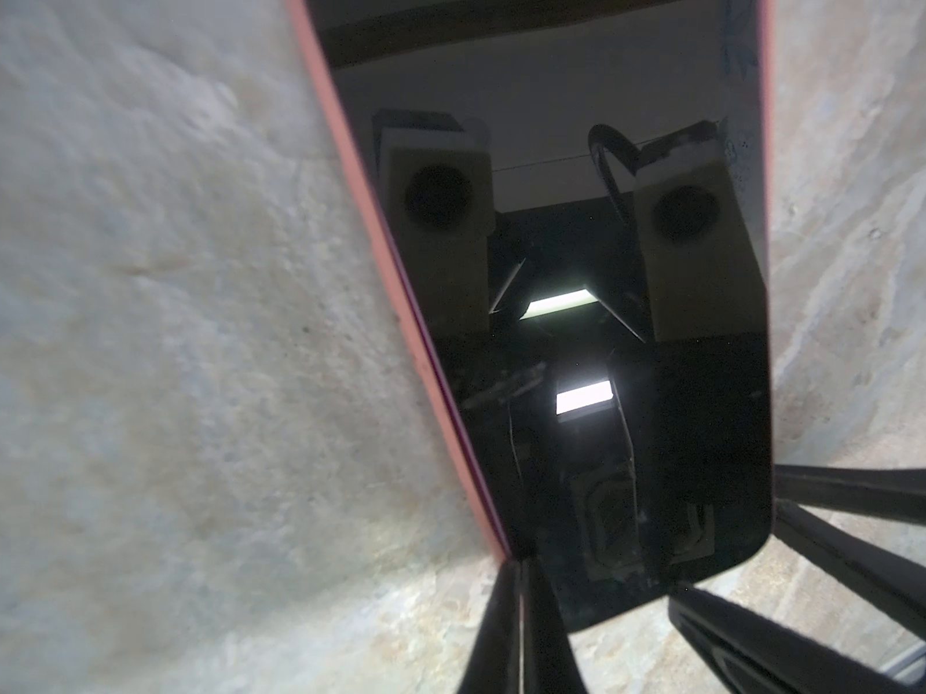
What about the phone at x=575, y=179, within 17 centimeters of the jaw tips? yes
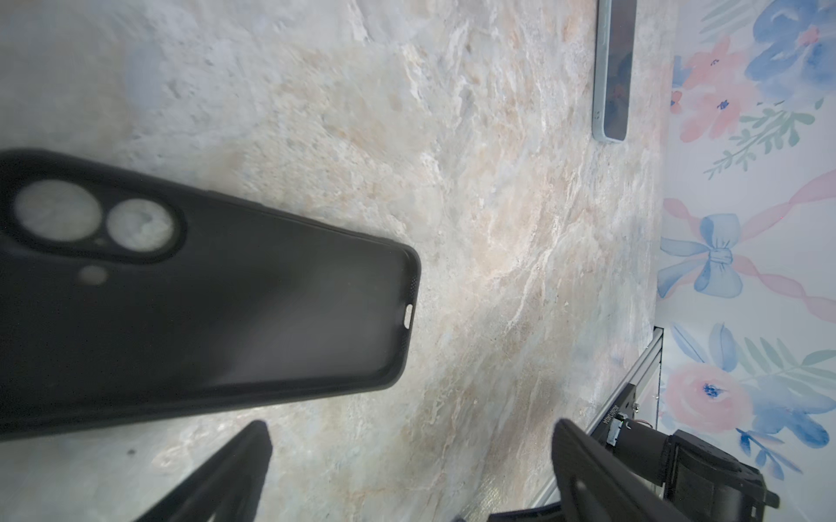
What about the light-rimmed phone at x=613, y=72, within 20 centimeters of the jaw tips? no
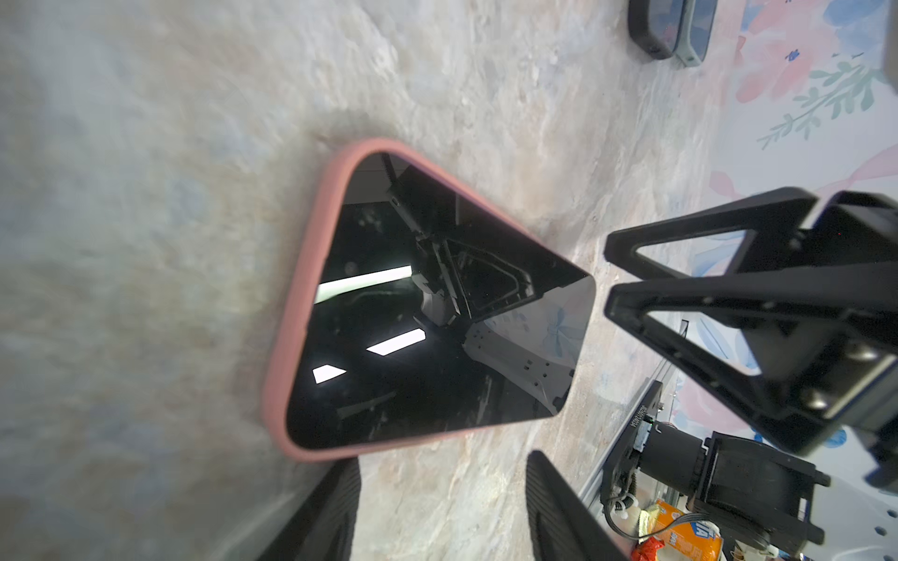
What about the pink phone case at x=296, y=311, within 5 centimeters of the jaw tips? no
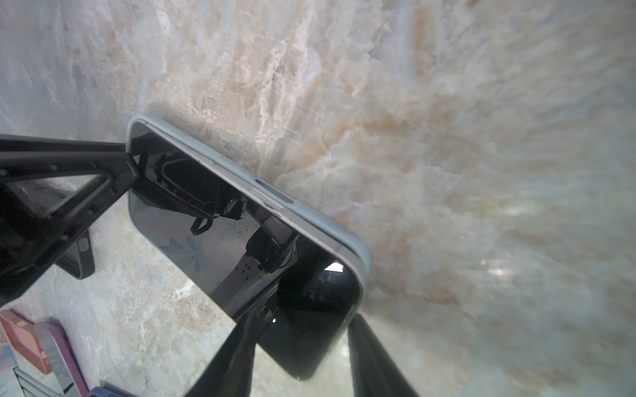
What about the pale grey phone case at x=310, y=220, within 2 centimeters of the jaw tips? no
